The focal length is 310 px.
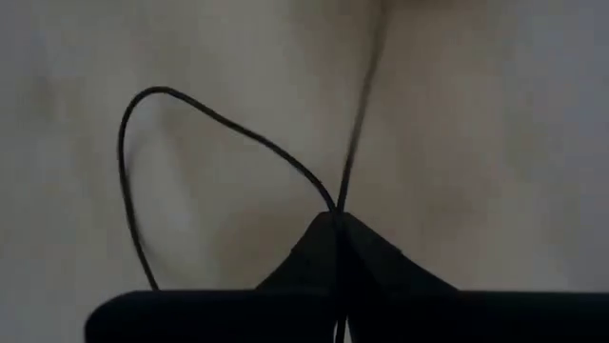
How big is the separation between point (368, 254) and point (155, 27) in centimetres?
13.6

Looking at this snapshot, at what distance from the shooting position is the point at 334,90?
12.9 centimetres

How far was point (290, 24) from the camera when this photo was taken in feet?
0.43

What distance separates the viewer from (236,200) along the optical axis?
131 mm

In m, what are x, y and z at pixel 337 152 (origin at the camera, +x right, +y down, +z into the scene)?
(0.013, -0.008, 0.128)

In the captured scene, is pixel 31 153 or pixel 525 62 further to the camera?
pixel 31 153

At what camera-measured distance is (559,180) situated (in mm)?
119

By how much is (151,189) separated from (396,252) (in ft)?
0.36

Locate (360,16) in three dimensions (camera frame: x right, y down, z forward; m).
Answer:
(0.022, -0.065, 0.129)

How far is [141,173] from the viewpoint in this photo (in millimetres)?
136

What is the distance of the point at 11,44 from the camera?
14.6 cm

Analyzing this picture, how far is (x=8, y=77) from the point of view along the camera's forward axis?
0.476 feet

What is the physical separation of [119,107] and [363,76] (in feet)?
0.36

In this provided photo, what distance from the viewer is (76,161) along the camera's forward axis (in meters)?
0.14

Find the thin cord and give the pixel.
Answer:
(331, 206)

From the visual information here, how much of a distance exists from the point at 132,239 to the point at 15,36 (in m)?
0.11
